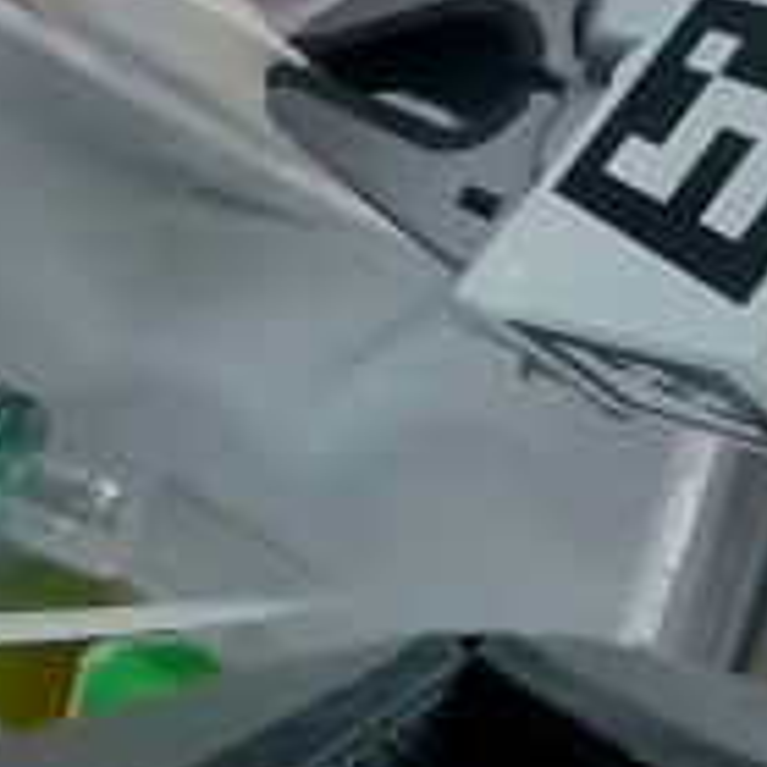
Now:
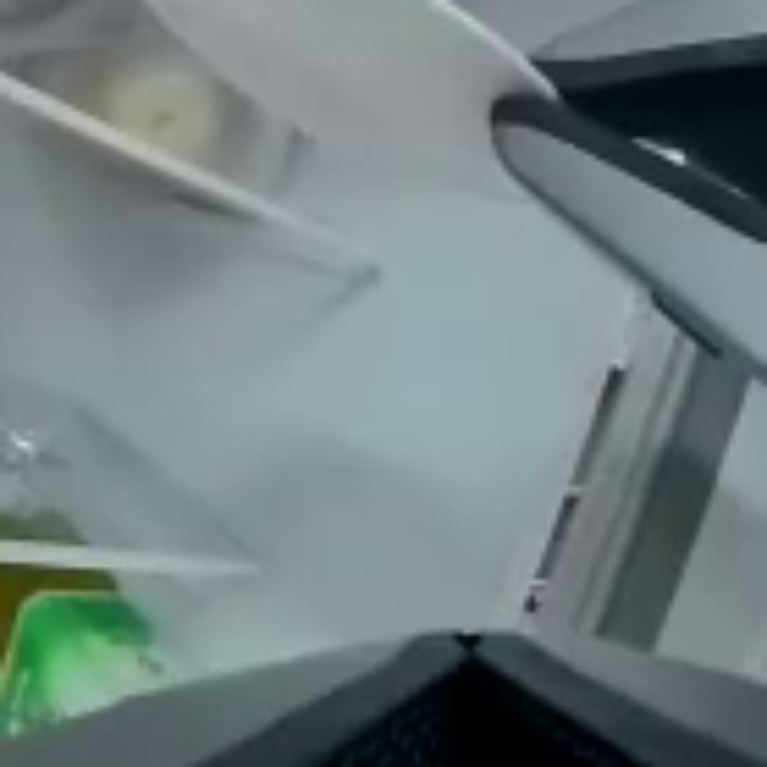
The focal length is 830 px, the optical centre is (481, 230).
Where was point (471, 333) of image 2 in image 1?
hidden
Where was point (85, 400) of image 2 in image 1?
[100, 417]
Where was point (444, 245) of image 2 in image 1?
hidden
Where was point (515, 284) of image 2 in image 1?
hidden
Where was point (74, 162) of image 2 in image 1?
[83, 157]
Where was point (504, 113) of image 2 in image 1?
moved
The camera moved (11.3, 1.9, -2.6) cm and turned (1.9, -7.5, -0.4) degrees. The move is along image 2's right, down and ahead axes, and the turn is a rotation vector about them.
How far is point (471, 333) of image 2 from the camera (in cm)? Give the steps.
Match in image 1: hidden, so can't triangulate
Estimated depth ≈ 45.5 cm
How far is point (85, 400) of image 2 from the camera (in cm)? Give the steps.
Match in image 1: (100, 417)
Lens distortion: too large to triangulate
Estimated depth ≈ 62.0 cm
